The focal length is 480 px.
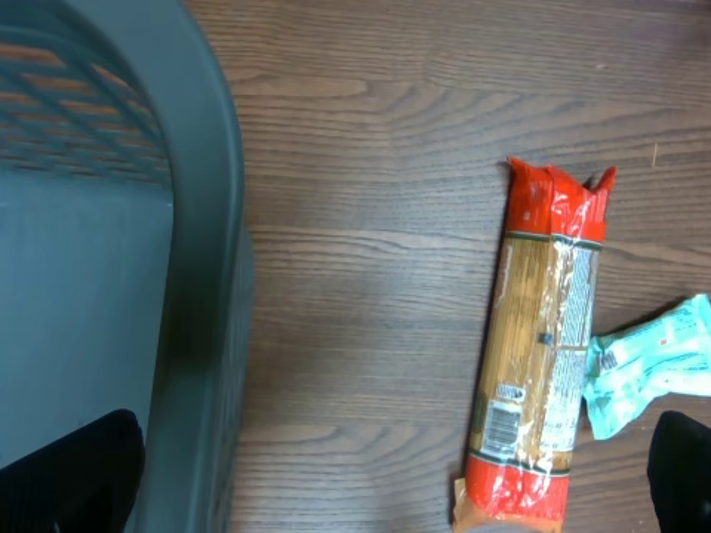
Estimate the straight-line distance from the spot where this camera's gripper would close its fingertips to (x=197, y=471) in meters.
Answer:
0.069

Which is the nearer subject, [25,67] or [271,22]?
[25,67]

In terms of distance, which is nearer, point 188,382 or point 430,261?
point 188,382

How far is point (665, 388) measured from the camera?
1.216 ft

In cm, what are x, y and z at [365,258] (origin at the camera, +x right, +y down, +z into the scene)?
(0.9, -0.7, 39.7)

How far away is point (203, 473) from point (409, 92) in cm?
33.9

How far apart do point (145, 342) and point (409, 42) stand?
0.319 metres

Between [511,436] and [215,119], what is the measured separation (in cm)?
33.5

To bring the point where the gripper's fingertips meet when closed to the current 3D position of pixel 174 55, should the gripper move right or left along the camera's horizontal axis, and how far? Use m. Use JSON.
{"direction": "left", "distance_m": 0.053}

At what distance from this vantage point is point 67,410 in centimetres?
37.7

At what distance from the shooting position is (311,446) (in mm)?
399

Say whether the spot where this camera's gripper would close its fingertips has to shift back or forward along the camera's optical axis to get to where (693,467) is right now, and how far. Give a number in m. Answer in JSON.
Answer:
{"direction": "back", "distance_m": 0.023}

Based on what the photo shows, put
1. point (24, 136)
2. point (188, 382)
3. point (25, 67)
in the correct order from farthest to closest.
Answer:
point (24, 136), point (25, 67), point (188, 382)

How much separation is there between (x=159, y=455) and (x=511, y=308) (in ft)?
0.981

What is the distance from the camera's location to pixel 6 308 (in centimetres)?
37.4

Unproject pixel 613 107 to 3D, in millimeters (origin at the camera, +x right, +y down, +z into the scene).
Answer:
(223, -137, 398)

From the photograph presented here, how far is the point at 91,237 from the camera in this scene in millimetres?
377

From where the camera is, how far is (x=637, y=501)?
1.321 ft

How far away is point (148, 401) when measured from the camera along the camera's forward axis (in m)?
0.378

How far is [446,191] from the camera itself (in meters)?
0.397

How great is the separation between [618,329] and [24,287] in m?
0.477

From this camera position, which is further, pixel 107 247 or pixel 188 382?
pixel 107 247

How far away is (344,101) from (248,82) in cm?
7.9

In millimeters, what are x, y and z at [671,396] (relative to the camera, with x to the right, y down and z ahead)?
(279, 114, 402)

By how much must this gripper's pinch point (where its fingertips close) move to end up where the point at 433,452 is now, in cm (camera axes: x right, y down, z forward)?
(6.0, 12.3, 30.5)

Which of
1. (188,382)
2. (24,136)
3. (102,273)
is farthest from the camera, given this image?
(102,273)

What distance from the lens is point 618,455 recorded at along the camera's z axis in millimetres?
402
